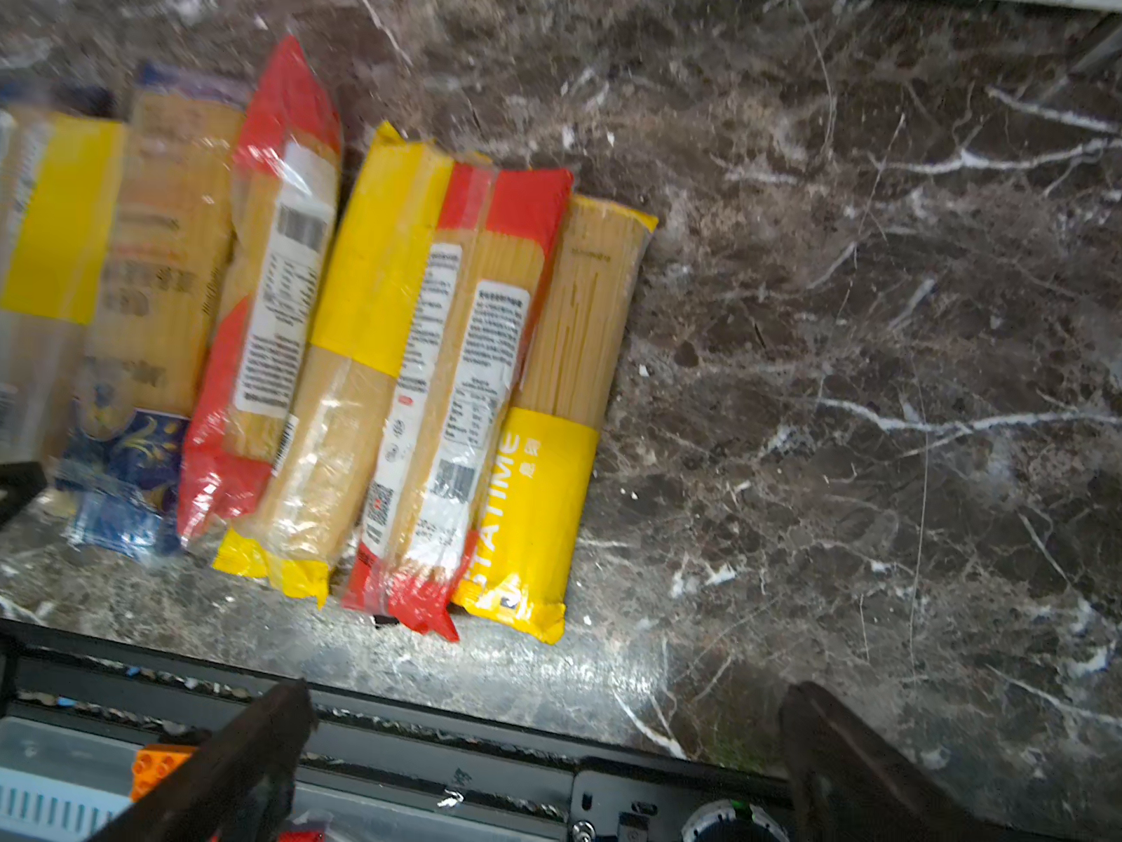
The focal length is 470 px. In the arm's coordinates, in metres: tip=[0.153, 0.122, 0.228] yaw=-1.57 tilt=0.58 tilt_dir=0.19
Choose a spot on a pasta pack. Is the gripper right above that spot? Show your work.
Pasta pack: at (289, 150)
Where the gripper would land: (580, 553)
Offset right in the image: about -0.176 m
Offset up in the image: about 0.237 m
Image right, in the arm's axes = (cos(yaw), sin(yaw)) = (cos(-1.57), sin(-1.57)) = (0.001, -1.000)
Image up, in the arm's axes = (-sin(yaw), cos(yaw)) = (1.000, 0.001)
Move = offset right * image right + offset up * image up = -0.176 * (0.001, -1.000) + 0.237 * (1.000, 0.001) = (0.237, 0.176) m
Goal = tip + move = (0.153, 0.122) + (0.237, 0.176) = (0.390, 0.298) m
Length of the move = sqrt(0.237^2 + 0.176^2) = 0.295 m
Lined up (within 0.02 m)? 0.295 >= 0.02, so no
